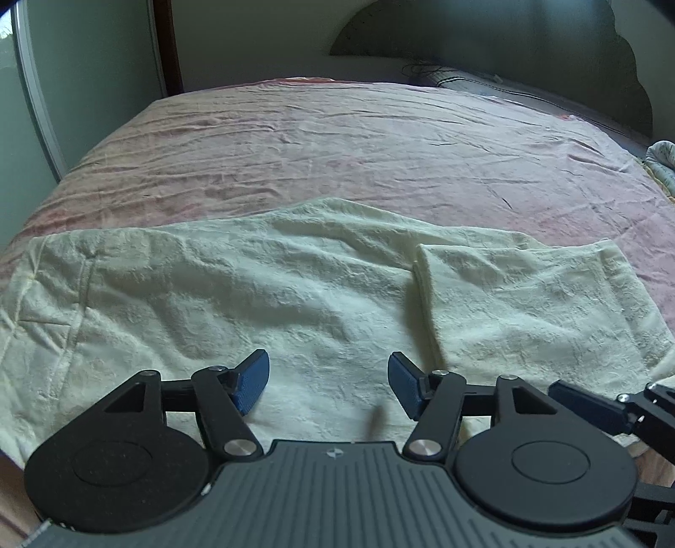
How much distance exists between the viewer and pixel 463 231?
241 mm

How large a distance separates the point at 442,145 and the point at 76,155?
98.9 cm

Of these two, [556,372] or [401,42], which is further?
[401,42]

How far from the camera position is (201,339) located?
178mm

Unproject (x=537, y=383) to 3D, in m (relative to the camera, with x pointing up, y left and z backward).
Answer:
(-0.060, -0.123, -0.154)

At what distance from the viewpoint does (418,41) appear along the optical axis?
1044 millimetres

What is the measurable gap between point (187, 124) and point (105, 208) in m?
0.229

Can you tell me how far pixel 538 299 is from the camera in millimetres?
196

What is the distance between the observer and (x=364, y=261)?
225 millimetres

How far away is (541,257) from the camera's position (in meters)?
0.221

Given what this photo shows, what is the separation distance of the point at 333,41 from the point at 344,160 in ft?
3.835

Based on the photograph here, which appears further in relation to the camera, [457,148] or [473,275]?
[457,148]

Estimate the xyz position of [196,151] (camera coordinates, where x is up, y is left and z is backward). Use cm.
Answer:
(17.5, 18.1, -36.4)

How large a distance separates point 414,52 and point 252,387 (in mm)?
1494

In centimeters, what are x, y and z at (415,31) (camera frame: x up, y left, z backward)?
(110.2, -36.0, -101.2)

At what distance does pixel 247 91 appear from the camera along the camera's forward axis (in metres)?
0.542

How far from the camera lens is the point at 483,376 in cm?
15.6

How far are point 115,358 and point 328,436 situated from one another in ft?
0.462

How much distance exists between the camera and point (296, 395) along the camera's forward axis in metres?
0.162

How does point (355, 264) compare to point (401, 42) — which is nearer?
point (355, 264)

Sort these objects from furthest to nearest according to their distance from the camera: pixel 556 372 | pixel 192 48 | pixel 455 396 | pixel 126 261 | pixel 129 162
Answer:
1. pixel 192 48
2. pixel 129 162
3. pixel 126 261
4. pixel 556 372
5. pixel 455 396

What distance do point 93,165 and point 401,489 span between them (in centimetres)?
52.4

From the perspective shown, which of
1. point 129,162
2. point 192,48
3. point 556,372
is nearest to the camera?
point 556,372
